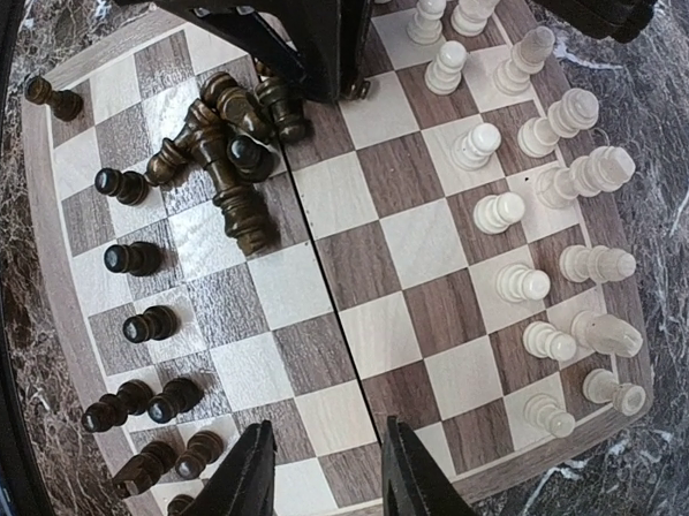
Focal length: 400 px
(1) What distance along the pointing axis separates the jaws from the dark pawn at 111,411? I need it in cm. Just the number.
Solution: 2.8
(2) If I wanted my jaws lined up with the dark pawn at 111,411, how far would I slide sideways? I need it in cm.
Solution: left 8.7
(3) Which side of the fingers is the chessboard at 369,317 on, and how far over? I need it in cm.
Solution: right 1.7
